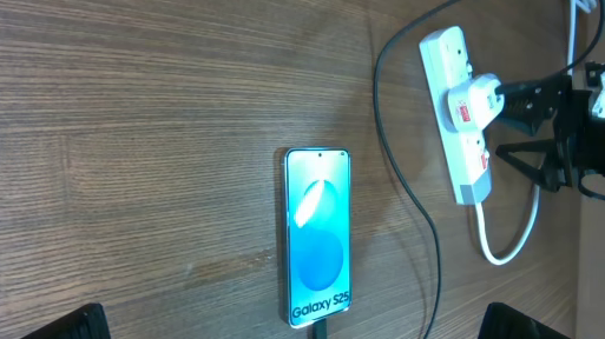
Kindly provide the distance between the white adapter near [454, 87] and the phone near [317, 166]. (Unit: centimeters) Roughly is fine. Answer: 20cm
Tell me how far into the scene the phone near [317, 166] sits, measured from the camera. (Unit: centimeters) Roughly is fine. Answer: 32cm
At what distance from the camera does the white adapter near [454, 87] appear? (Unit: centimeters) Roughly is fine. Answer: 41cm
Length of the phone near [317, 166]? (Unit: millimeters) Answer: 145mm
